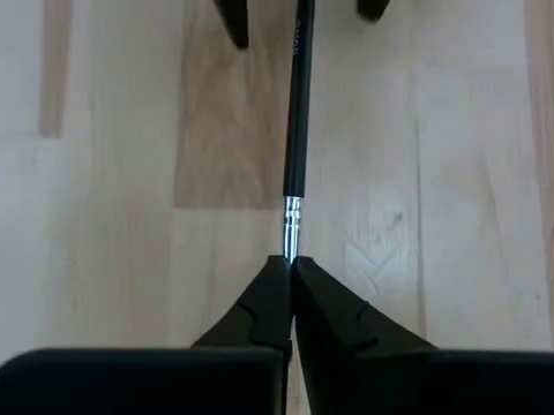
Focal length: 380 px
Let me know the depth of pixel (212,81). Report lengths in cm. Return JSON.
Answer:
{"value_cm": 13.9}
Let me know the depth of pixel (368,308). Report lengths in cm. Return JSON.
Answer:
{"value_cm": 7.5}
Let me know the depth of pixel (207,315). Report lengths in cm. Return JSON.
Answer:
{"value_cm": 12.7}
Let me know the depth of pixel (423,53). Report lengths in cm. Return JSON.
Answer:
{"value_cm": 14.4}
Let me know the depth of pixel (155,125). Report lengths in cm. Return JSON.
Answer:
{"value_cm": 13.5}
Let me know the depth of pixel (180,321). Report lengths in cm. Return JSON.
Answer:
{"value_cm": 12.6}
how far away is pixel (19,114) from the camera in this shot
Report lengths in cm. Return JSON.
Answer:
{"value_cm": 13.3}
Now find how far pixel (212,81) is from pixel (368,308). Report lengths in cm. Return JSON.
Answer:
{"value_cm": 10.2}
